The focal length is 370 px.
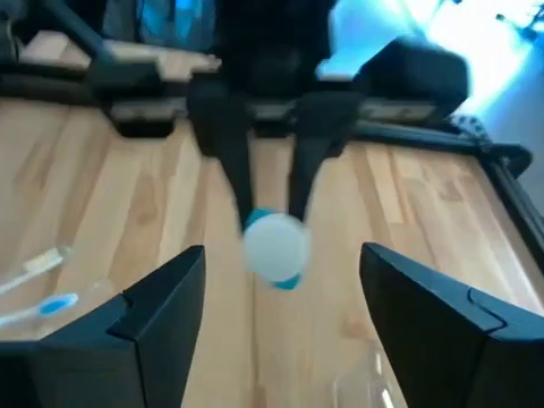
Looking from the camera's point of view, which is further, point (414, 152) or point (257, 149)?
point (414, 152)

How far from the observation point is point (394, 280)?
0.088 meters

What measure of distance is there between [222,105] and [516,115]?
2814mm

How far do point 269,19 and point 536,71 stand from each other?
3563 mm

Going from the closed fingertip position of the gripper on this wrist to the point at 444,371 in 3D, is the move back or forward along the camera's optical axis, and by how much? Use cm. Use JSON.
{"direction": "back", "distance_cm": 3.8}

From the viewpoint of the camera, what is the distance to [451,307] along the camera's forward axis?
0.070 m

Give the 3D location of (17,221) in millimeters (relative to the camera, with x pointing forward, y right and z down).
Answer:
(364, -262, 18)

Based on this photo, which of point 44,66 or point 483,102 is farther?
point 483,102

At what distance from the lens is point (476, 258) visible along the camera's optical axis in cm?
44.6

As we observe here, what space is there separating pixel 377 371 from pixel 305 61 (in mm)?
284

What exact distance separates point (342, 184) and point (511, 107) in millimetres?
2572

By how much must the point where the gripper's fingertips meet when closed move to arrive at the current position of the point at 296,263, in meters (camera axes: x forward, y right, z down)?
(0.012, 0.002, 0.002)

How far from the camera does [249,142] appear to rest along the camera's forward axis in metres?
0.173

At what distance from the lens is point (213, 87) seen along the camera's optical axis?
173 millimetres

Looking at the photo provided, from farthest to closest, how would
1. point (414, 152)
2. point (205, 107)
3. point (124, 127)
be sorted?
point (414, 152)
point (124, 127)
point (205, 107)

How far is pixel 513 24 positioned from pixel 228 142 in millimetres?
4232

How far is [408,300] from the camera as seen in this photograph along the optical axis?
0.082 metres

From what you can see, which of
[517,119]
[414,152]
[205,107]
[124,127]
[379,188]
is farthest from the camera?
[517,119]

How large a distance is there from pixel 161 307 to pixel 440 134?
1.948 ft

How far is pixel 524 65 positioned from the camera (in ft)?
9.685

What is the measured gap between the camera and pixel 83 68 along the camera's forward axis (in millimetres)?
519

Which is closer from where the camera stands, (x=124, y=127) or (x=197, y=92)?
(x=197, y=92)

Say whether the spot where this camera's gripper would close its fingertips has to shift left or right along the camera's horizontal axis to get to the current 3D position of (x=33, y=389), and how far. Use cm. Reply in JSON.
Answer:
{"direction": "left", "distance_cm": 2.8}

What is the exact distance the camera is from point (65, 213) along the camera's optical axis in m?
0.380

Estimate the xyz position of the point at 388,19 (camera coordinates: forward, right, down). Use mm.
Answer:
(2902, 913, -1452)

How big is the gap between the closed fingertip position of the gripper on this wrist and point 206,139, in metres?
0.100

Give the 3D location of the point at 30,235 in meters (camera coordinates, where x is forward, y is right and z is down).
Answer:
(0.356, -0.244, 0.031)
